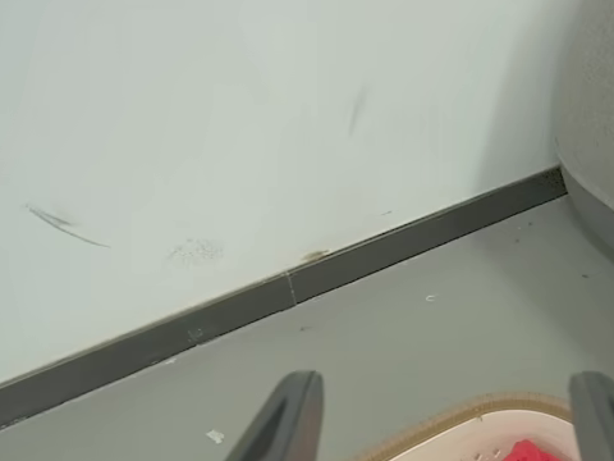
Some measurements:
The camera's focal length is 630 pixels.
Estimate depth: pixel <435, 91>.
Estimated at 0.608 meters.
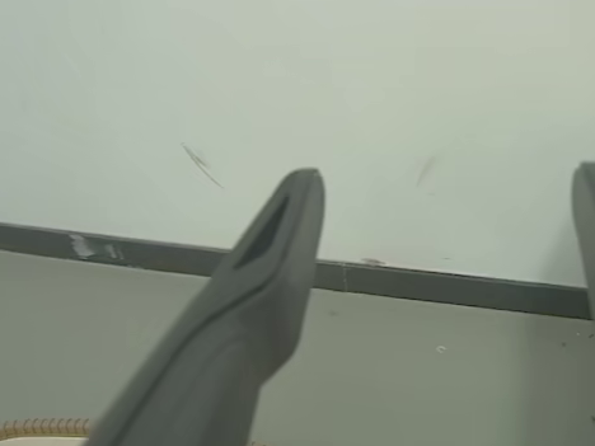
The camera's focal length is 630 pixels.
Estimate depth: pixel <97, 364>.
Estimated at 0.769 meters.
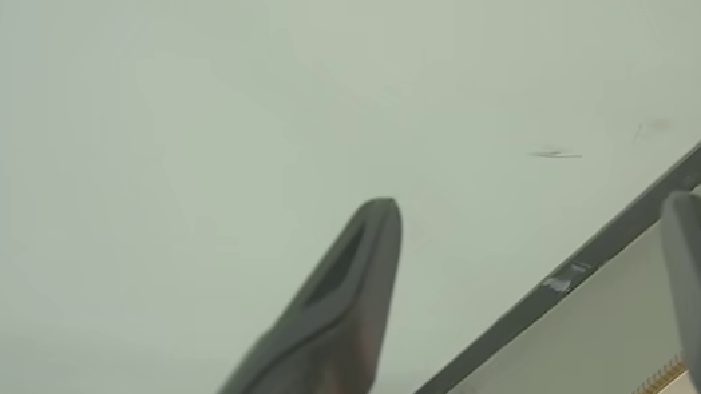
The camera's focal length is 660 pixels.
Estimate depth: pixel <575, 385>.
Estimated at 0.823 meters.
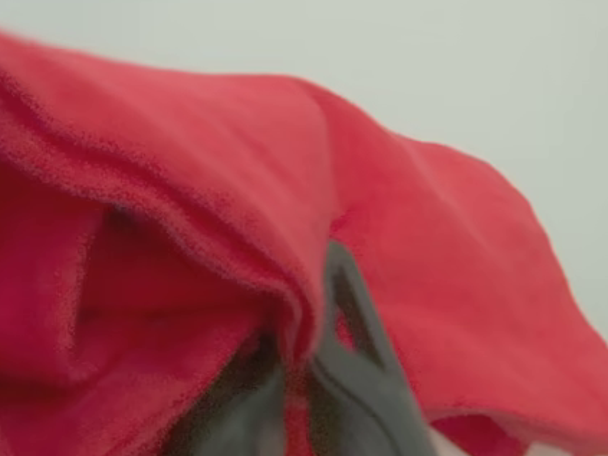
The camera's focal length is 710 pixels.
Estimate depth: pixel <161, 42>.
Estimated at 0.608 meters.
